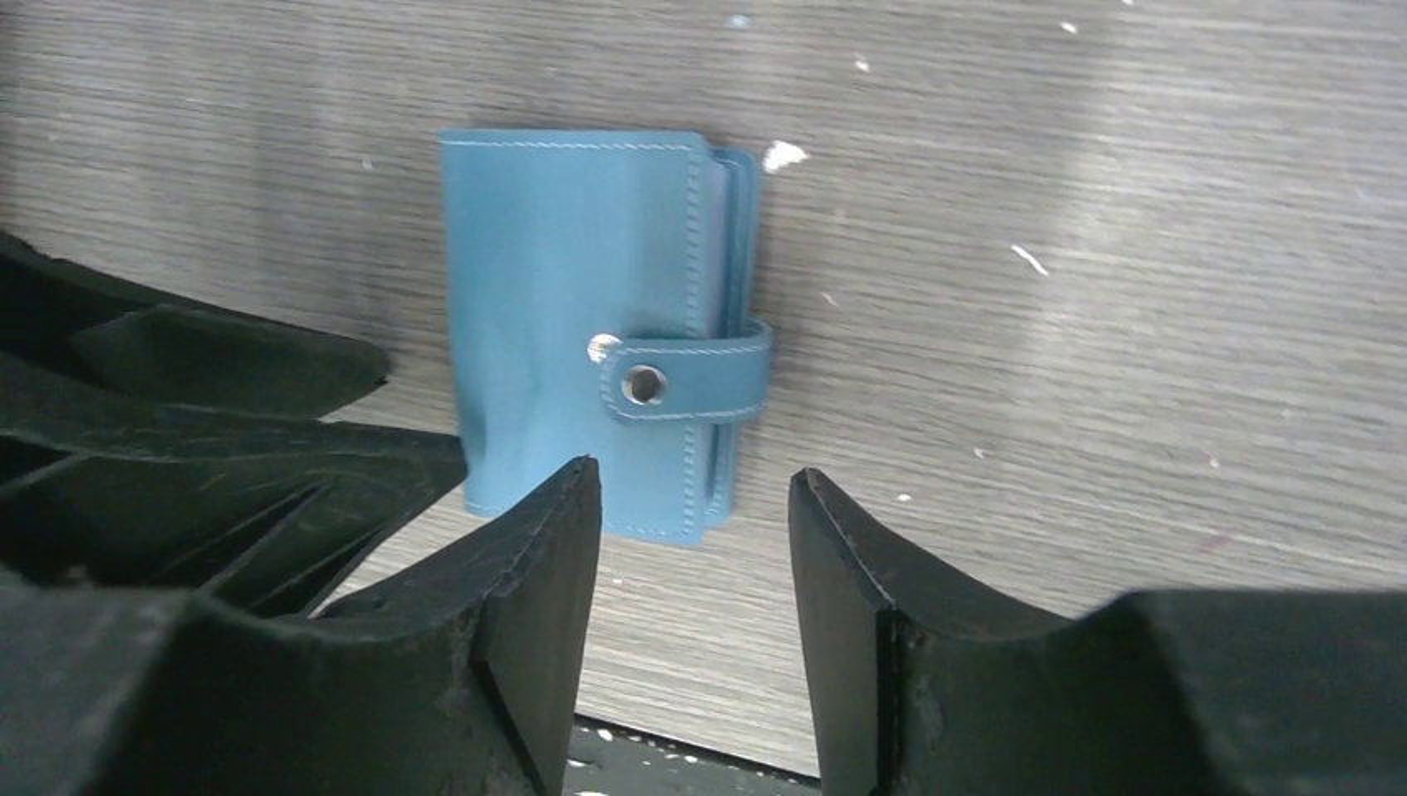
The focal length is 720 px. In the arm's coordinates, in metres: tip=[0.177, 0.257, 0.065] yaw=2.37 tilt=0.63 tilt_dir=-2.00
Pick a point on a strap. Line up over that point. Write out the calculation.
Strap: pixel (691, 380)
Going straight down, the gripper lands at: (727, 430)
Gap right in the image ≈ -0.008 m
Gap up in the image ≈ 0.013 m
Image right, in the arm's axes = (cos(yaw), sin(yaw)) = (cos(2.37), sin(2.37)) = (-0.717, 0.697)
Image up, in the arm's axes = (-sin(yaw), cos(yaw)) = (-0.697, -0.717)
Move = gap right * image right + gap up * image up = -0.008 * (-0.717, 0.697) + 0.013 * (-0.697, -0.717) = (-0.003, -0.015) m
Target = tip + move = (0.177, 0.257) + (-0.003, -0.015) = (0.174, 0.242) m
Distance to move = sqrt((-0.003)^2 + (-0.015)^2) = 0.015 m
Lined up to begin with (within 0.02 m)? 0.015 < 0.02, so yes
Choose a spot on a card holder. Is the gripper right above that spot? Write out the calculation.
Card holder: pixel (608, 344)
Going straight down, the gripper lands at: (727, 430)
Gap right in the image ≈ -0.030 m
Gap up in the image ≈ 0.021 m
Image right, in the arm's axes = (cos(yaw), sin(yaw)) = (cos(2.37), sin(2.37)) = (-0.717, 0.697)
Image up, in the arm's axes = (-sin(yaw), cos(yaw)) = (-0.697, -0.717)
Move = gap right * image right + gap up * image up = -0.030 * (-0.717, 0.697) + 0.021 * (-0.697, -0.717) = (0.007, -0.036) m
Target = tip + move = (0.177, 0.257) + (0.007, -0.036) = (0.184, 0.221) m
Distance to move = sqrt(0.007^2 + (-0.036)^2) = 0.037 m
Lined up (within 0.02 m)? 0.037 >= 0.02, so no
